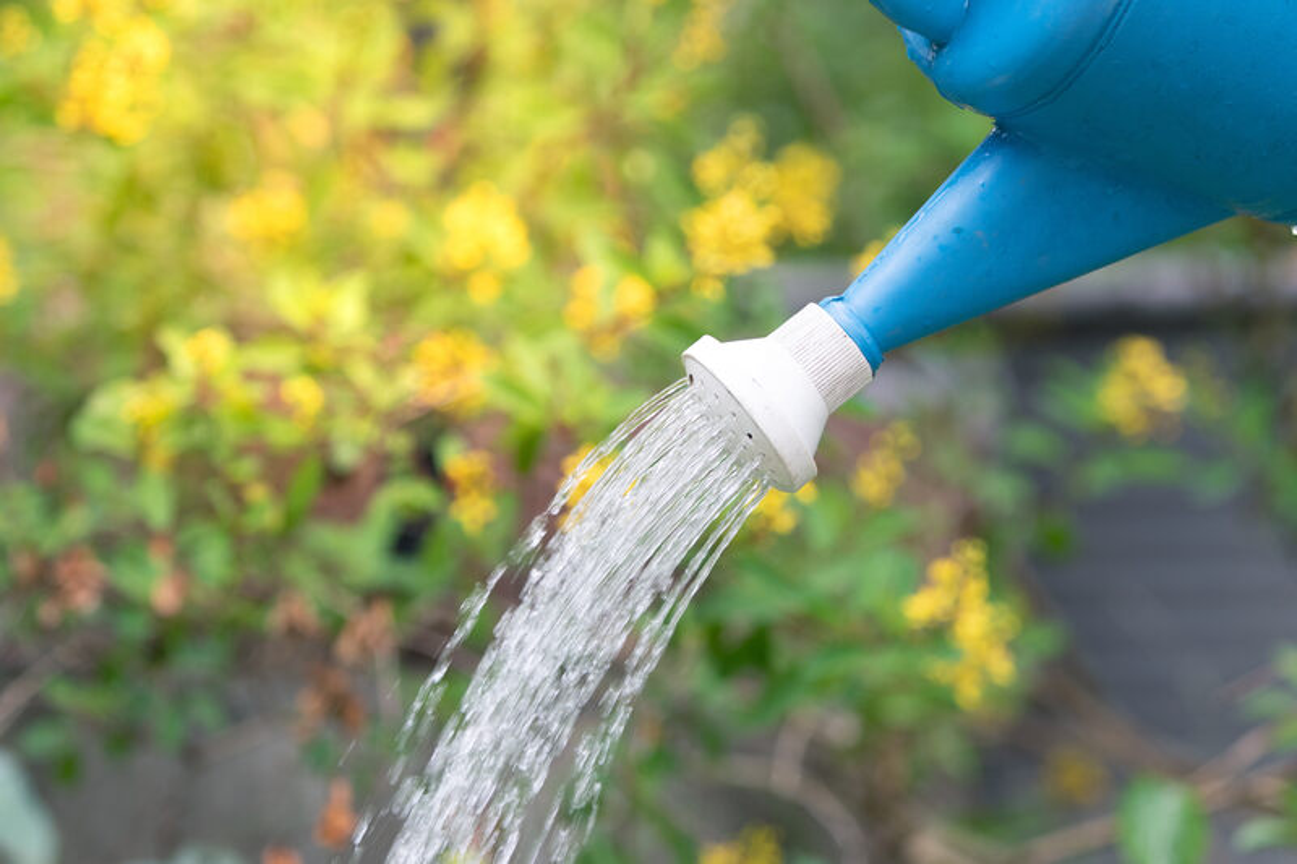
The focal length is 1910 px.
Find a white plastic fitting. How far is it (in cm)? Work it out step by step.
Pixel: (782, 388)
Opposite edges: (707, 406), (869, 367)
Size in the image = √((869 − 707)² + (406 − 367)²) = 167 px
Actual size ≈ 5.8 cm
Depth = focal length × actual size ÷ size in the image = 1910 × 5.8 ÷ 167 = 66.3 cm
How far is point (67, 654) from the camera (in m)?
1.097
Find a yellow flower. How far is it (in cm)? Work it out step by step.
Pixel: (967, 623)
Opposite edges: (952, 547), (981, 704)
Size in the image = √((981 − 952)² + (704 − 547)²) = 160 px
Actual size ≈ 8.8 cm
Depth = focal length × actual size ÷ size in the image = 1910 × 8.8 ÷ 160 = 105.0 cm
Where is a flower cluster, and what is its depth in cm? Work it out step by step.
Pixel: (756, 203)
Opposite edges: (691, 253), (821, 153)
Size in the image = √((821 − 691)² + (253 − 153)²) = 164 px
Actual size ≈ 9.5 cm
Depth = focal length × actual size ÷ size in the image = 1910 × 9.5 ÷ 164 = 110.6 cm
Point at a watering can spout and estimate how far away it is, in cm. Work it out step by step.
Pixel: (1007, 239)
Opposite edges: (826, 307), (1215, 203)
Size in the image = √((1215 − 826)² + (307 − 203)²) = 403 px
Actual size ≈ 14.0 cm
Depth = focal length × actual size ÷ size in the image = 1910 × 14.0 ÷ 403 = 66.4 cm
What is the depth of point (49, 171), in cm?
124.4
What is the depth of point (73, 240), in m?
1.250
